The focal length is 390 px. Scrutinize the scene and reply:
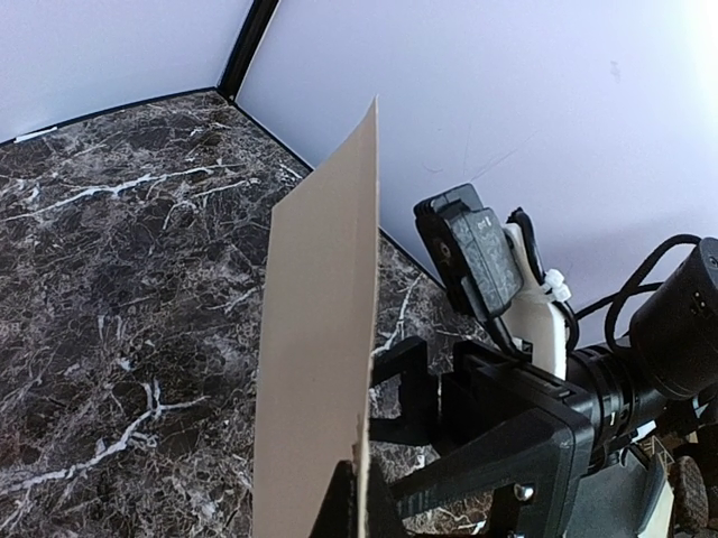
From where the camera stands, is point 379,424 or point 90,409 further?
point 90,409

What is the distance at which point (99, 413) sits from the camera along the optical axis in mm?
244

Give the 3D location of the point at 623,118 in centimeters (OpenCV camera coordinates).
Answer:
(35.3, -19.6, 38.3)

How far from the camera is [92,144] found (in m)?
0.394

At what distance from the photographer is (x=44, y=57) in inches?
12.28

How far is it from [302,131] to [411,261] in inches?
11.82

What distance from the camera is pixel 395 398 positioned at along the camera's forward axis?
0.397m

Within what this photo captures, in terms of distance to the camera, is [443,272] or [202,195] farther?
[202,195]

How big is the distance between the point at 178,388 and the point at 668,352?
0.335 m

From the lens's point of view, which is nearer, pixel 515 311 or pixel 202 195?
pixel 515 311

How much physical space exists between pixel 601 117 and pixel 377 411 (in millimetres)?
455

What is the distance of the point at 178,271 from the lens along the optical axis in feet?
1.183

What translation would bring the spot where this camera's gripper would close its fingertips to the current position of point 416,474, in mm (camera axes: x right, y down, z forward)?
(19, 10, 15)

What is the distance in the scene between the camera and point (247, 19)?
1.823 ft

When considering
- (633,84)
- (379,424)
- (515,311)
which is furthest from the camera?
(633,84)

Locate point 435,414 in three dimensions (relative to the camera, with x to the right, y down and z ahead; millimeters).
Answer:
(52, 86, 216)

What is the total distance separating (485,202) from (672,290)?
0.428m

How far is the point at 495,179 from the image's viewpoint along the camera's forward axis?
0.516 metres

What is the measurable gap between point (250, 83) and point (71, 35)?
368 mm

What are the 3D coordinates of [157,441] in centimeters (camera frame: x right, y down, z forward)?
(-15.1, 13.4, 25.7)

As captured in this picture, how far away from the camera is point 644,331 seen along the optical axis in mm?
143

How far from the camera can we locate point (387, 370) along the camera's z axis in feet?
0.682

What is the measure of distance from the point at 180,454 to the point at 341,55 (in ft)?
1.879

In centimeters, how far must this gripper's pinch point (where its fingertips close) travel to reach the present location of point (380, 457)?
28.4

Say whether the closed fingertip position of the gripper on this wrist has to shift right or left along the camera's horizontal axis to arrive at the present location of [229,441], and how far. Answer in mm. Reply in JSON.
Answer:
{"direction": "left", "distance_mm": 102}

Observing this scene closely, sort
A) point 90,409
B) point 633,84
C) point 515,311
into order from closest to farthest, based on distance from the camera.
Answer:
point 515,311 < point 90,409 < point 633,84

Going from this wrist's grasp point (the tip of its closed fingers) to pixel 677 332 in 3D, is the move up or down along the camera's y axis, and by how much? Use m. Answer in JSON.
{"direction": "up", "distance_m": 0.028}
